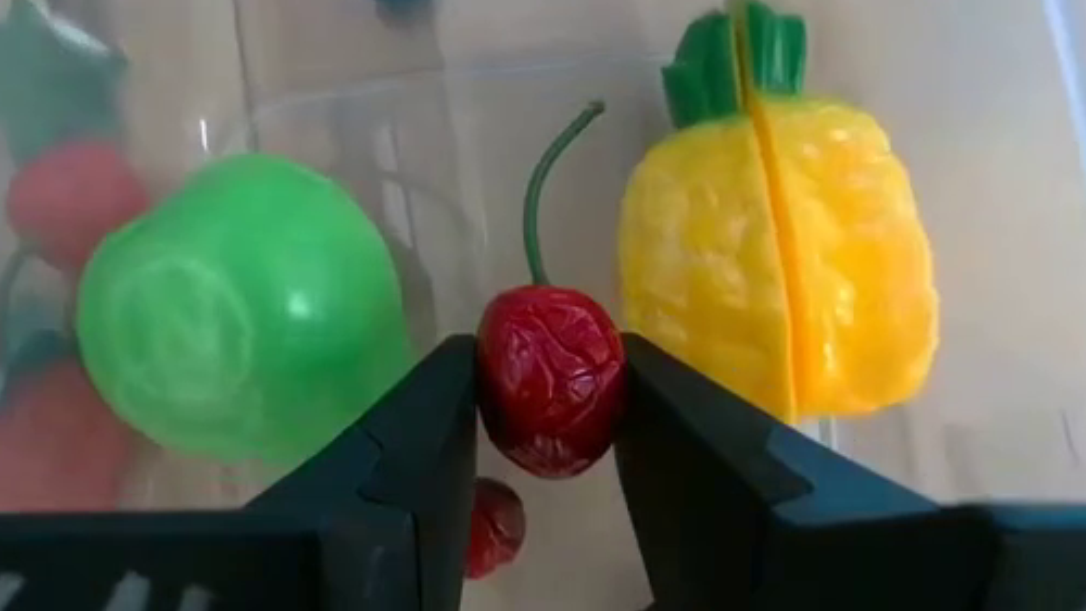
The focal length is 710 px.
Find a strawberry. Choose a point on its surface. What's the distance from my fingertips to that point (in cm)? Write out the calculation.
Where the fingertips would meet: at (547, 366), depth ≈ 10.9 cm
Strawberry: at (77, 194), depth ≈ 15.1 cm
Forward = object depth - fingertip depth = 15.1 - 10.9 = 4.2 cm
Right of the fingertips ≈ -9.7 cm
Down from the fingertips ≈ -3.0 cm
Total distance = √(forward² + right² + down²) = √(4.2² + (-9.7)² + (-3.0)²) = 11.0 cm
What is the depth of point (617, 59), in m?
0.15
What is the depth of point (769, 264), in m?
0.10
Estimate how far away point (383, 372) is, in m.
0.11
